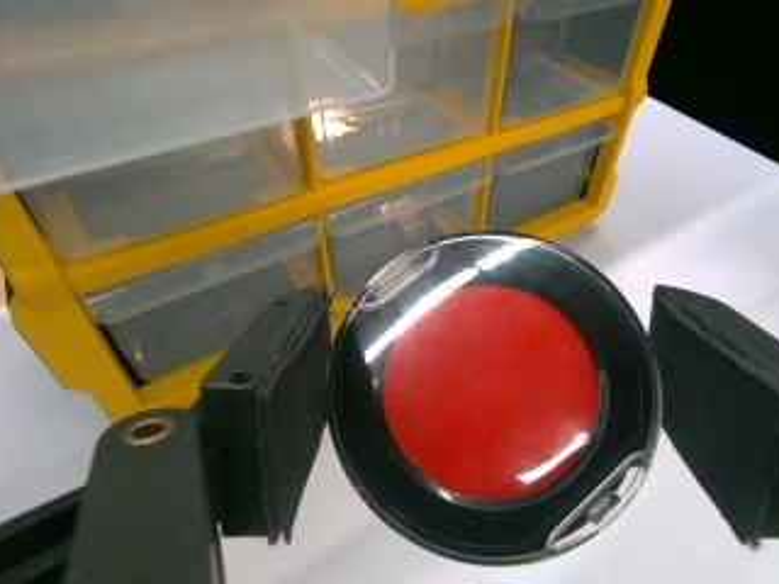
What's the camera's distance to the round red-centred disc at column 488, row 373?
8.4 cm.
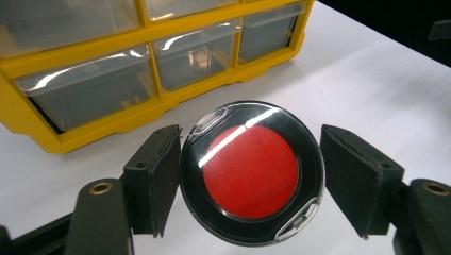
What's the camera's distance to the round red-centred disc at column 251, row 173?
8.3 cm.
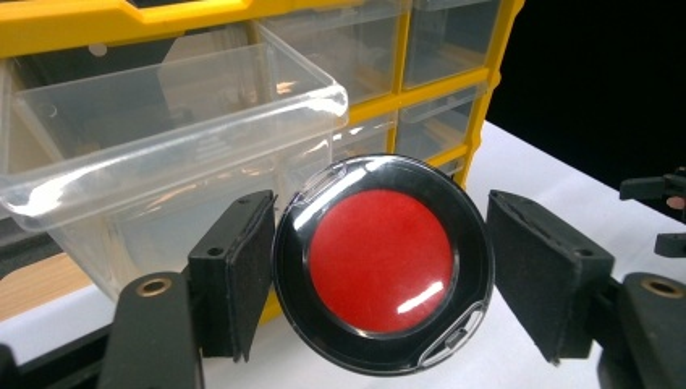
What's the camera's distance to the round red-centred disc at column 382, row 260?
8.3 cm.
